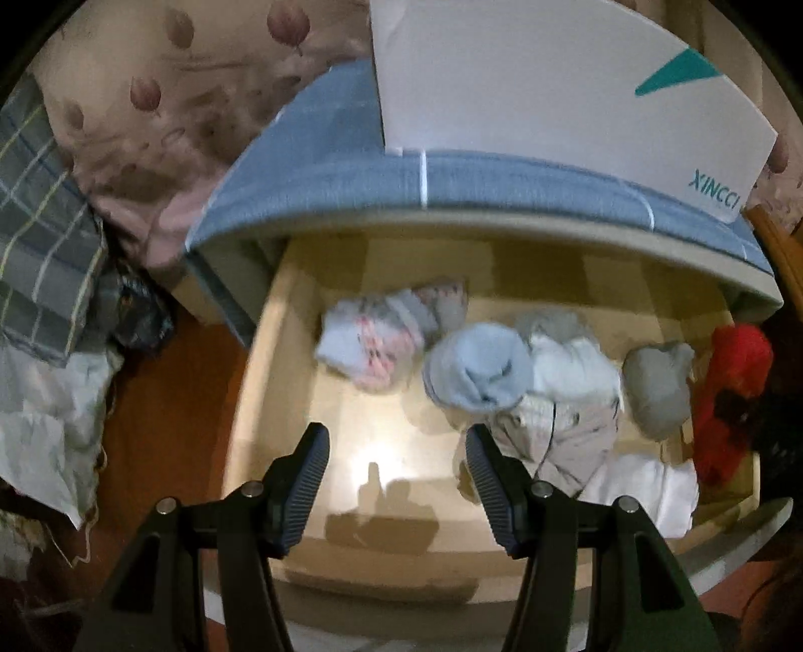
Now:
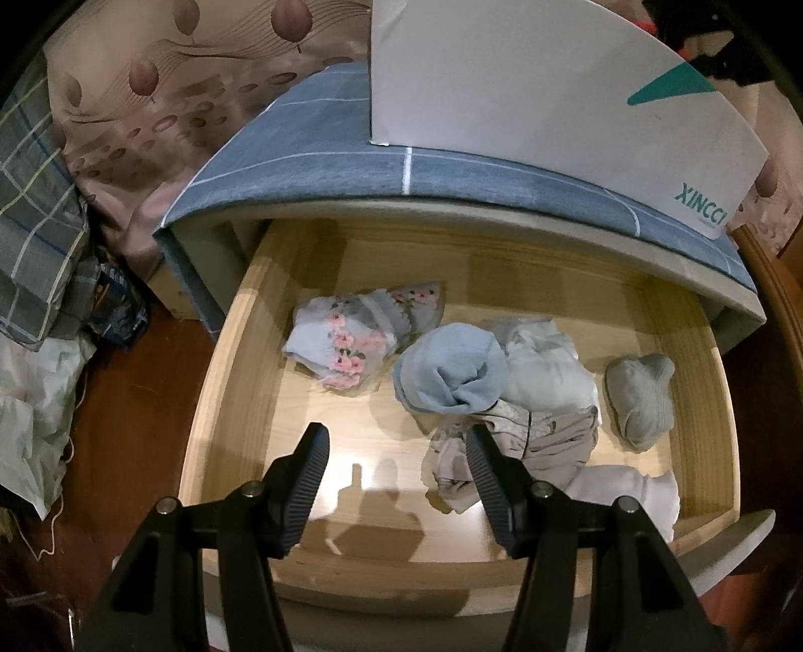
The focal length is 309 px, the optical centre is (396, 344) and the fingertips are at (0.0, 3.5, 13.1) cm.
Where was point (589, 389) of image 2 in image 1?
[611, 379]
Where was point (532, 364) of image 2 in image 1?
[555, 356]
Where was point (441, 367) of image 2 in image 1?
[468, 366]
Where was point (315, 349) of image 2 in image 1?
[346, 352]
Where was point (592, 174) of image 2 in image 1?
[606, 166]
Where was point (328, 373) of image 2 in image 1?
[359, 375]
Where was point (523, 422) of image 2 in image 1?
[548, 415]
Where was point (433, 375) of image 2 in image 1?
[460, 374]
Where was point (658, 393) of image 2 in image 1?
[676, 381]
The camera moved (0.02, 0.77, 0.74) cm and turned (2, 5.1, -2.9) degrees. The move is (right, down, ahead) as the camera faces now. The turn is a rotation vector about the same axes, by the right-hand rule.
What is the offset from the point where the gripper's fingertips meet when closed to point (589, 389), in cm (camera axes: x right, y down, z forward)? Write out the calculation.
Same point in image 1: (611, 379)
Lens distortion: too large to triangulate
Estimated depth ≈ 20.2 cm
Right of the camera ≈ 14.8 cm
Down from the camera ≈ 3.5 cm
From the fingertips = (right, down, depth) − fingertips = (14.8, 3.5, 20.2) − (0.0, 3.5, 13.1) = (14.8, 0.0, 7.1) cm
If I closed now, would that point be between the fingertips? no
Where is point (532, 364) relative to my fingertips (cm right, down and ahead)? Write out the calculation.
Same point in image 1: (555, 356)
Lens distortion: too large to triangulate
Estimated depth ≈ 20.7 cm
Right of the camera ≈ 9.7 cm
Down from the camera ≈ 1.4 cm
From the fingertips = (right, down, depth) − fingertips = (9.7, 1.4, 20.7) − (0.0, 3.5, 13.1) = (9.7, -2.1, 7.6) cm
If I closed now, would that point be between the fingertips? no
